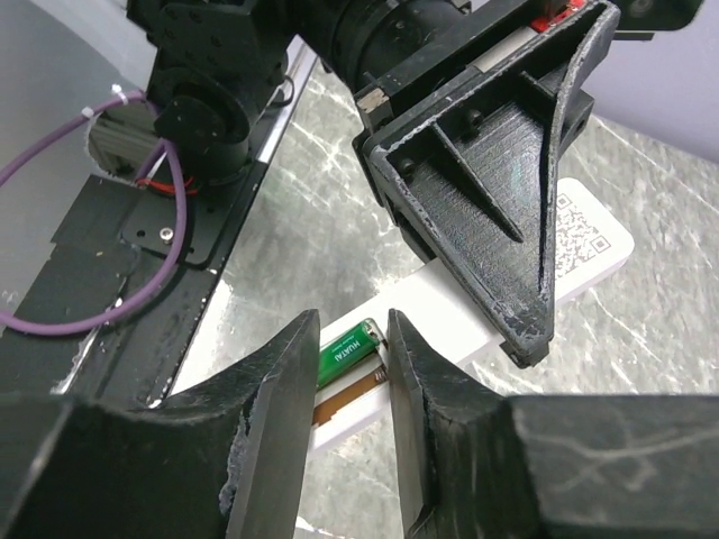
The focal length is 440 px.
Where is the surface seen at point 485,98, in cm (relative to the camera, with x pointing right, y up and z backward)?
(4.1, 5.9, -15.4)

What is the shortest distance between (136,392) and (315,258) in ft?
0.56

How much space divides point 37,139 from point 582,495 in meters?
0.46

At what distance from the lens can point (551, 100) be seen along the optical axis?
5.91 inches

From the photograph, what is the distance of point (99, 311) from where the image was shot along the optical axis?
323 millimetres

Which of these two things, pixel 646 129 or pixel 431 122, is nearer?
pixel 431 122

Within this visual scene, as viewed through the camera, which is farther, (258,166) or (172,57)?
(258,166)

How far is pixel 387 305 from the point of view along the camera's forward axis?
15.6 centimetres

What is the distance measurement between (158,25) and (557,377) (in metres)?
0.40

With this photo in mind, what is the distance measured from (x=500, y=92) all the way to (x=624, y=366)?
0.36m

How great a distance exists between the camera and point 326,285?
0.38 meters

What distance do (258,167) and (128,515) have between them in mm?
388

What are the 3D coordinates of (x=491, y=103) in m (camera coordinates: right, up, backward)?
(0.044, 0.058, -0.157)

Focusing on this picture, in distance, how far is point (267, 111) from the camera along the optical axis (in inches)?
16.65

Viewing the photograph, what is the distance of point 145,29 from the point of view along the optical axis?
0.756 ft

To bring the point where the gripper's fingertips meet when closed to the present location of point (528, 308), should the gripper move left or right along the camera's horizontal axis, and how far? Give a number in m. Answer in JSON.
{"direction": "right", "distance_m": 0.055}

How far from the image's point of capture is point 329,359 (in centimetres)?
15.1

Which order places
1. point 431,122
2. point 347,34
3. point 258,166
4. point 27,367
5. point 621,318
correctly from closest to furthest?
point 431,122 < point 347,34 < point 27,367 < point 258,166 < point 621,318

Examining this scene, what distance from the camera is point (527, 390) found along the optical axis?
15.20 inches

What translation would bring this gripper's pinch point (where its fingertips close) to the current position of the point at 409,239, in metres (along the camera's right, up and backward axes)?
(0.023, 0.030, -0.043)

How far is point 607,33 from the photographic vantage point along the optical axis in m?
0.15

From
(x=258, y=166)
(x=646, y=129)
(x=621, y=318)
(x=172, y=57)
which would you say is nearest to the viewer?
(x=172, y=57)

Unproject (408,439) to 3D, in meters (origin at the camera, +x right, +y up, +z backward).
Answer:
(0.008, -0.033, -0.084)

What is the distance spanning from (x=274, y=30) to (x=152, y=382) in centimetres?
25.0

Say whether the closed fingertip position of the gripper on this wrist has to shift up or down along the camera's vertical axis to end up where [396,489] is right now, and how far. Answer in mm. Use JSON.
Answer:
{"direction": "down", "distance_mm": 149}

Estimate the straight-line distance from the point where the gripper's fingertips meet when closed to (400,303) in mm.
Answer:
18
